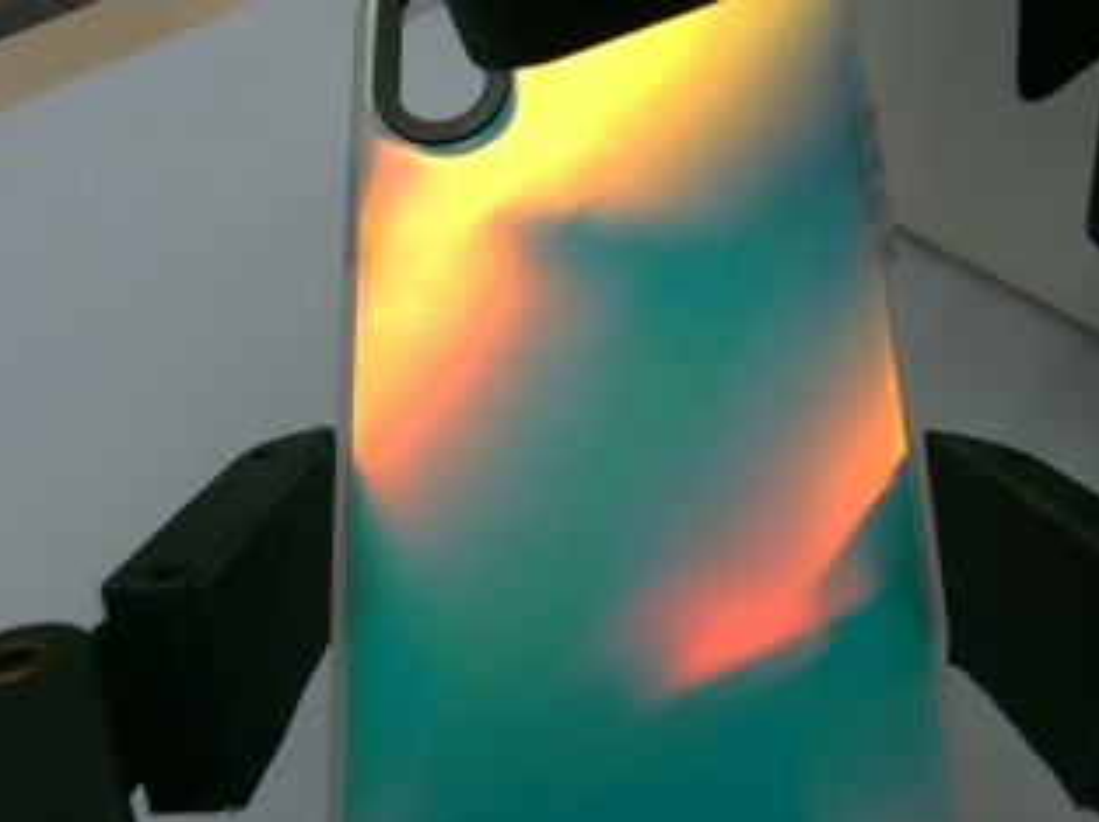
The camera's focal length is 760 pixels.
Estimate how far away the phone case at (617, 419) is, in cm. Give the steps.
Actual size ≈ 6.1 cm
Edges: (351, 419), (901, 419)
Size in the image = 901 − 351 = 550 px
Depth = focal length × actual size / size in the image = 760 × 6.1 / 550 = 8.4 cm
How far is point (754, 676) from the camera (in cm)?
8.0
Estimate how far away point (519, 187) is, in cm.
8.7
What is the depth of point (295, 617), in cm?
8.2
